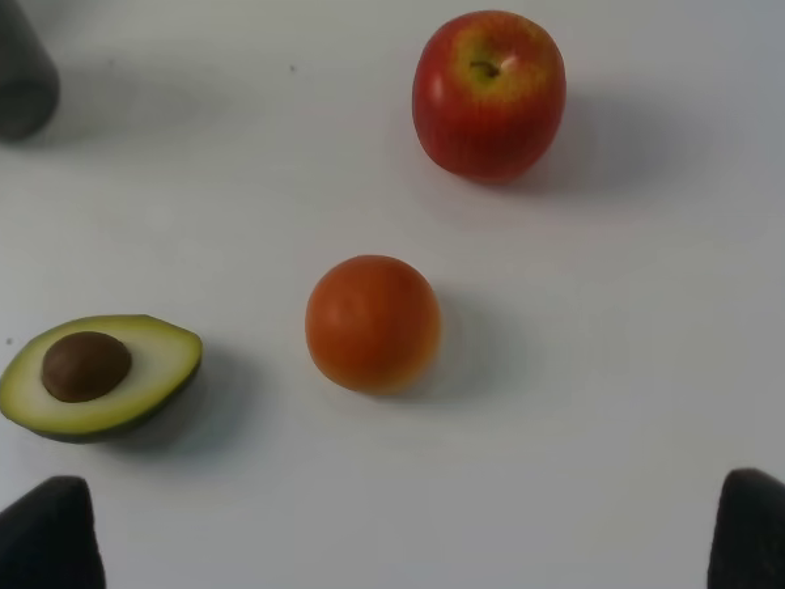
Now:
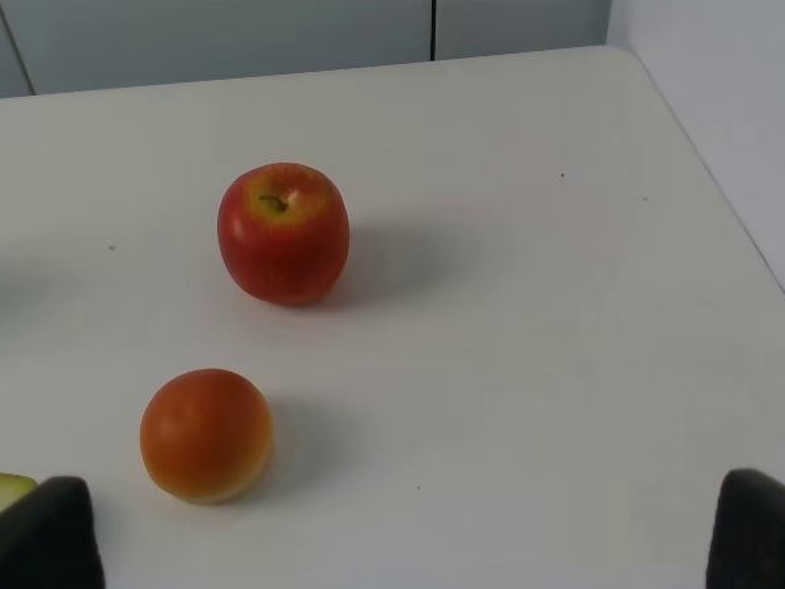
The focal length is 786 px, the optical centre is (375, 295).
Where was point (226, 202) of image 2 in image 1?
[430, 53]
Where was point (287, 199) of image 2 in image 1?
[500, 64]
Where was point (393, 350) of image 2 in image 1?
[583, 258]
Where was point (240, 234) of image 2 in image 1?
[439, 99]
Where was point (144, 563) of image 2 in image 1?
[294, 438]
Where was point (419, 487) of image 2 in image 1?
[584, 424]
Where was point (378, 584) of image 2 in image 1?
[523, 518]
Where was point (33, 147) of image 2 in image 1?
out of view
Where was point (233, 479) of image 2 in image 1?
[393, 382]
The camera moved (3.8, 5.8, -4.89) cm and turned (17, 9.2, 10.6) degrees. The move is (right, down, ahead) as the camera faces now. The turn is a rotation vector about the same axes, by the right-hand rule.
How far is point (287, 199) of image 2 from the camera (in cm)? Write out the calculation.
In image 1: (500, 64)
Lens distortion: small
Corrected for the turn = (500, 64) rotated by (-17, -9.2, -10.6) degrees = (349, 297)
Disparity in y = 297 − 199 = 98 px
Pixels from centre = 297 − 295 = 2 px
Depth = (focal length × move down − pixels from centre × move ahead) ÷ disparity = (786 × 5.8 − 2 × (-4.89)) ÷ 98 = (4558.8 − (-9.78)) ÷ 98 = 4568.58 ÷ 98 = 46.6 cm
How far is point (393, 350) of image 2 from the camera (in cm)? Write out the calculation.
In image 1: (583, 258)
Lens distortion: small
Corrected for the turn = (583, 258) rotated by (-17, -9.2, -10.6) degrees = (467, 466)
Disparity in y = 466 − 350 = 116 px
Pixels from centre = 466 − 295 = 171 px
Depth = (focal length × move down − pixels from centre × move ahead) ÷ disparity = (786 × 5.8 − 171 × (-4.89)) ÷ 116 = (4558.8 − (-836.19)) ÷ 116 = 5394.99 ÷ 116 = 46.5 cm
